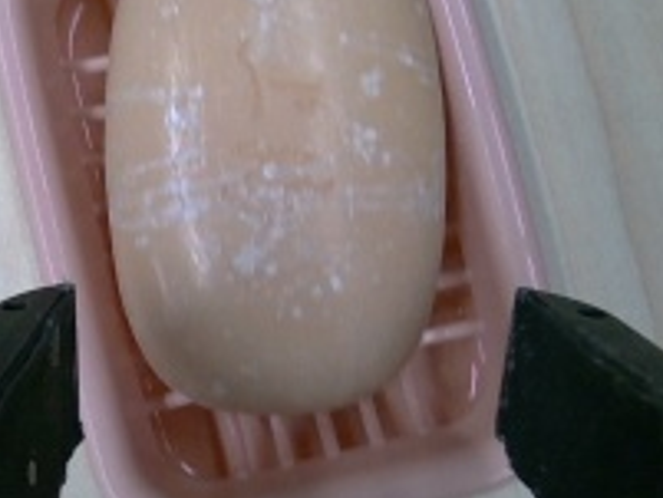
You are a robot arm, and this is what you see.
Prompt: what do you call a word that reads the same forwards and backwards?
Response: a palindrome

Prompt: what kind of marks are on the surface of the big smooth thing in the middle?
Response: it has whitish specks and faint streaks scattered over it.

Prompt: Can you tell how far point x=103, y=225 is from the camera? A rough figure will do. Don't use digits.
Response: five inches

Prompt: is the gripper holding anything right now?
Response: no, its dark fingers are open and don't seem to be holding anything.

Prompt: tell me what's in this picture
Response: a smooth, tan, rounded bar that looks like soap sits in a pink ridged dish on a pale surface, with two dark gripper fingers at the sides.

Prompt: How far away from the viewer does the soap located at x=278, y=146 sit? A rough figure will do. Don't use digits.
Response: four inches

